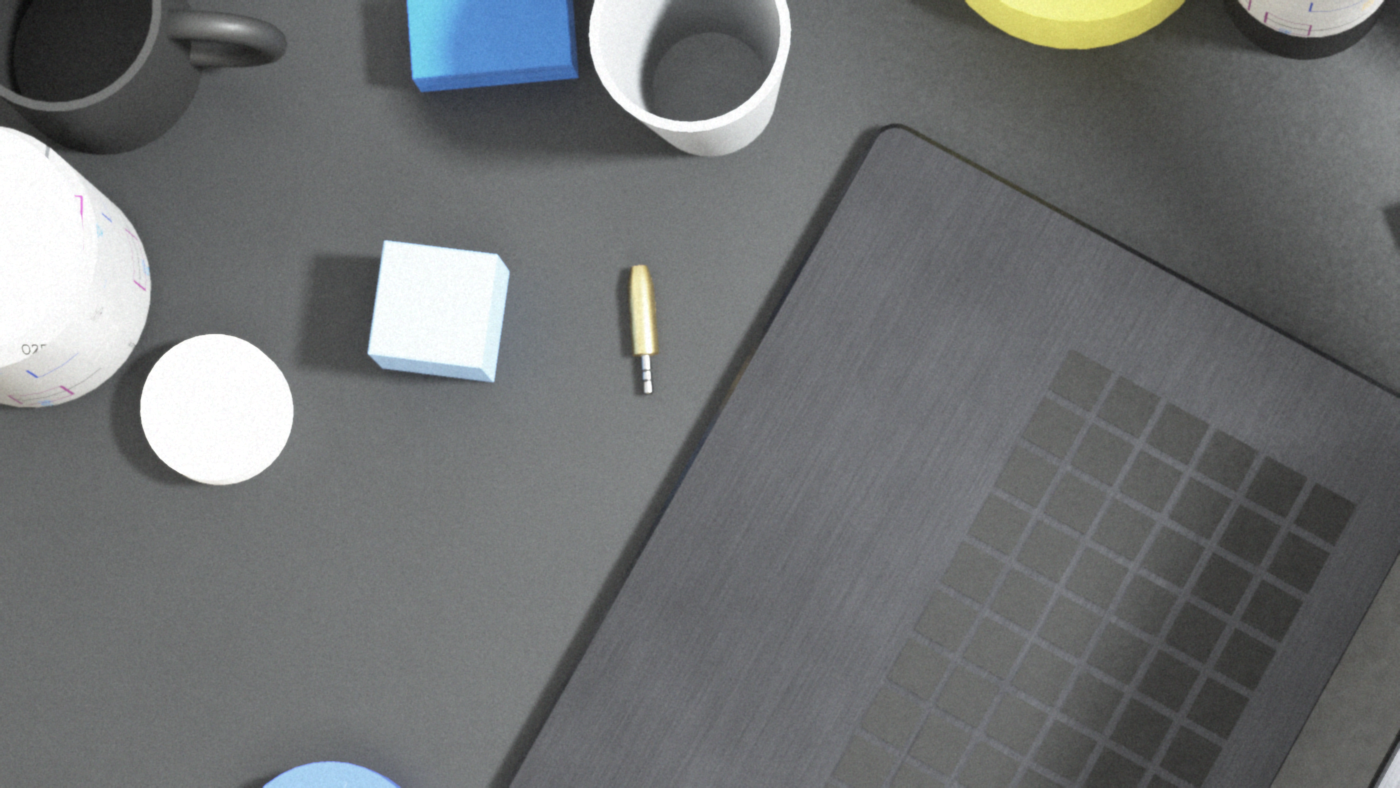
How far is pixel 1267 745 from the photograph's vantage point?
5.364ft

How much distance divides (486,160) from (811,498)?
168mm

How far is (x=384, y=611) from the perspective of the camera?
5.492 feet

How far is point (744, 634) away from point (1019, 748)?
0.102 meters

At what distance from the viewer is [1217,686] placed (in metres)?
1.638

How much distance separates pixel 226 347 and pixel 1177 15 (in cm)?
35.1

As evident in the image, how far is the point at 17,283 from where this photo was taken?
1.572 meters

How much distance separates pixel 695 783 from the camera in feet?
5.403

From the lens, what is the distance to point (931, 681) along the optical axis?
64.75 inches

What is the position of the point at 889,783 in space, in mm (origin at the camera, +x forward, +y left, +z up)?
(1642, -65, -133)

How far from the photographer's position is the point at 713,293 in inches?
66.15

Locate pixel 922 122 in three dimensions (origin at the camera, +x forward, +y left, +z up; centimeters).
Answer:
(168.3, -7.8, 9.5)

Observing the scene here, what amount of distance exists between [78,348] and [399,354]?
109 mm

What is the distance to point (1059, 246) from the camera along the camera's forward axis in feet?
5.452
